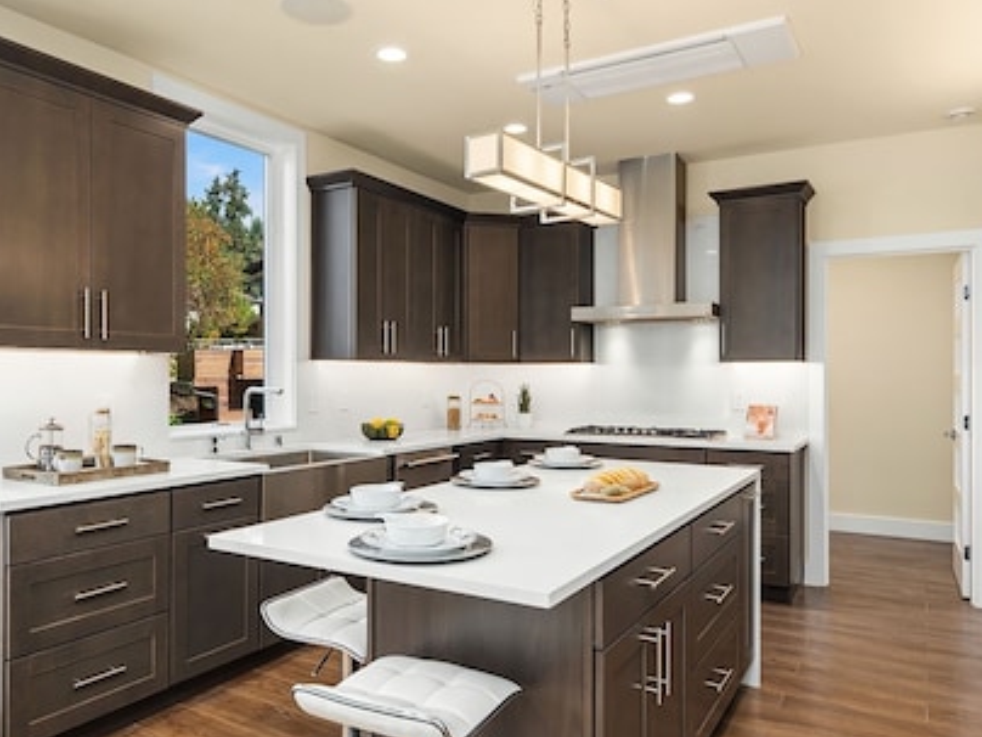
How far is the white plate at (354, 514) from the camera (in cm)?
237.1
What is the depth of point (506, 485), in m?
3.02
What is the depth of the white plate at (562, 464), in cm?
352.9
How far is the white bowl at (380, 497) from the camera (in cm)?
235.4
